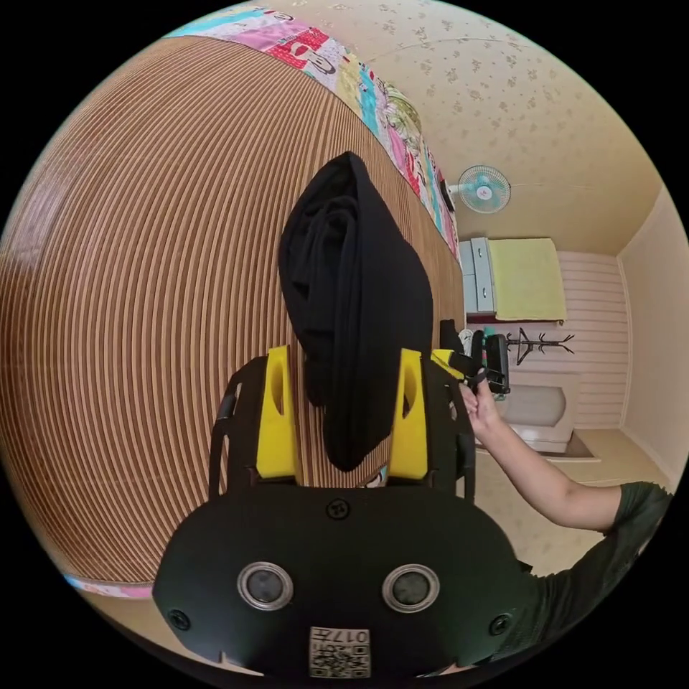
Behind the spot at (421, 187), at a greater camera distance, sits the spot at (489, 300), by 1.27 metres.
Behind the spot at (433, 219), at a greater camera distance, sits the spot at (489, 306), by 1.18 metres.
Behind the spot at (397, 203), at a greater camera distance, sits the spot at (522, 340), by 1.56 metres.
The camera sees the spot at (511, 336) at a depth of 2.12 metres.
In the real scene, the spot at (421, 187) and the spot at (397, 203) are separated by 0.40 metres, point to point.
